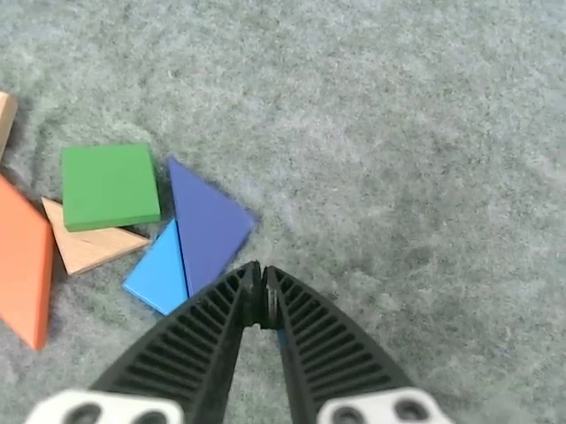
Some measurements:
Say whether the blue triangle at 159,274 is located less than 300 mm from the camera that shot this. Answer yes or no.
yes
300 mm — is the green square at 110,185 closer than that to the camera? Answer yes or no.
yes
The green square at 110,185 from the blue triangle at 159,274, distance? (in mm)
About 41 mm.
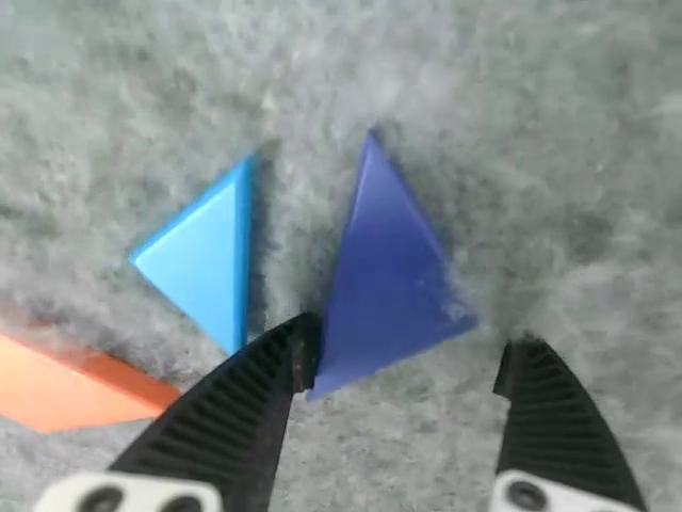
Say whether the orange parallelogram at 64,392 is located less than 220 mm from the camera that shot this. Answer yes or no.
yes
62 mm — is pixel 257,258 closer than that to the camera? Answer yes or no.
no
The dark blue triangle at 389,272 from pixel 49,278, distance? (in mm)
About 79 mm.
